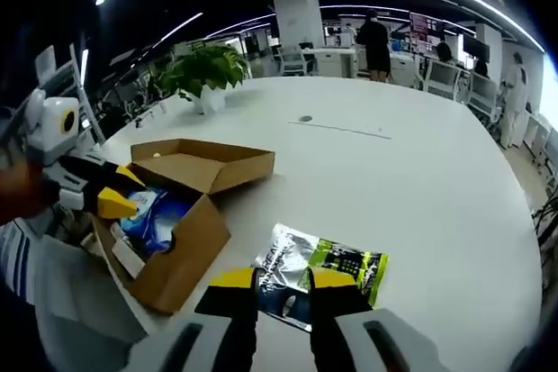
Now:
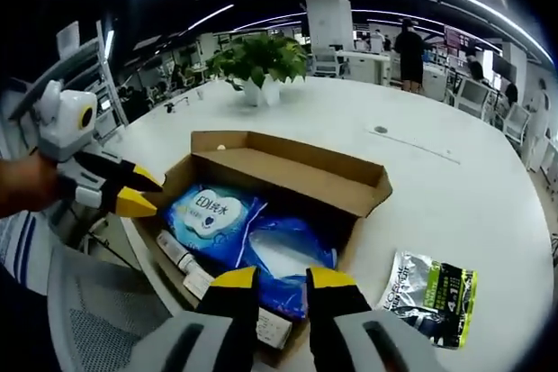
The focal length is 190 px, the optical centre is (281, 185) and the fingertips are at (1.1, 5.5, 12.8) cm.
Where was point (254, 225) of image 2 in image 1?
[156, 210]
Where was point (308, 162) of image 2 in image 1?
[216, 158]
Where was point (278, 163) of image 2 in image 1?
[192, 162]
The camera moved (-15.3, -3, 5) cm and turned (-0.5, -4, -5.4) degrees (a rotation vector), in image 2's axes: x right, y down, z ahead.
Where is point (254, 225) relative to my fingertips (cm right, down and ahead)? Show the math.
In image 1: (156, 210)
Lens distortion: too large to triangulate
Depth by eye ≈ 22.9 cm
Right of the camera ≈ -3.4 cm
Down from the camera ≈ 5.0 cm
Offset = (right, down, depth) − fingertips = (-3.4, 5.0, 22.9) − (1.1, 5.5, 12.8) = (-4.5, -0.5, 10.1) cm
Is that point where the fingertips would close? no
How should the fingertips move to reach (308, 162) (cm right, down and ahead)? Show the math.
In image 1: (216, 158)
Lens distortion: small
With the camera's turn undone = (216, 158) rotated by (0.5, 4, 5.4) degrees = (233, 152)
Parallax in x = 233 − 308 = -75 px
Pixels from centre = 233 − 281 = -48 px
Depth = (focal length × move right − pixels from centre × move ahead) ÷ parallax = (190 × (-15.3) − (-48) × 5) ÷ (-75) = (-2907 − (-240)) ÷ (-75) = -2667 ÷ (-75) = 35.6 cm
Right of the camera = (x − centre x) × depth ÷ focal length = (308 − 281) × 35.6 ÷ 190 = 5.1 cm
Down from the camera = (y − centre y) × depth ÷ focal length = (162 − 185) × 35.6 ÷ 190 = -4.3 cm
Offset = (right, down, depth) − fingertips = (5.1, -4.3, 35.6) − (1.1, 5.5, 12.8) = (4.0, -9.8, 22.8) cm
Is that point where the fingertips would close? no
